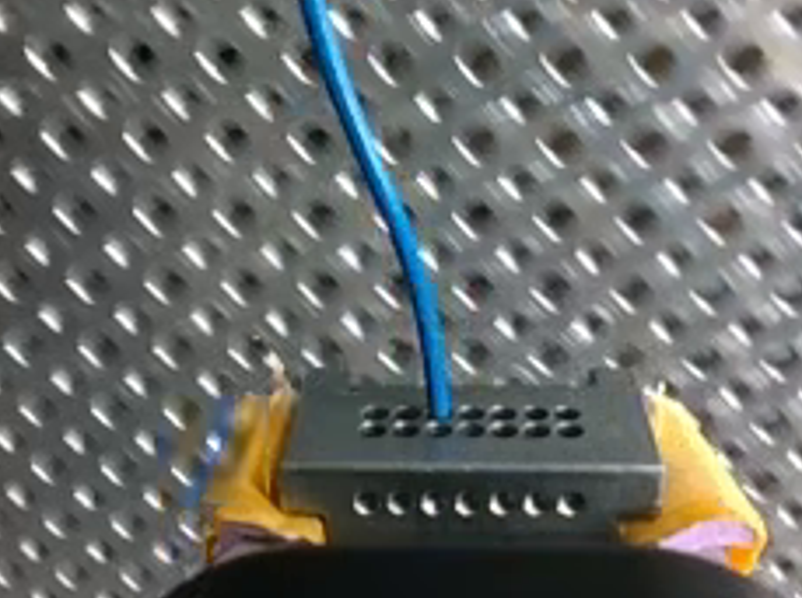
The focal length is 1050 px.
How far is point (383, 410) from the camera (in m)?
0.123
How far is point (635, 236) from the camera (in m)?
0.262
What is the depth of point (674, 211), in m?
0.258
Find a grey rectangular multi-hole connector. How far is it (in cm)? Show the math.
Position in the image: (537, 470)
Opposite edges: (281, 459), (660, 459)
Size in pixels = 660 - 281 = 379 px
Physical size ~ 4.1 cm
Depth = focal length * physical size / size in pixels = 1050 * 4.1 / 379 = 11.4 cm
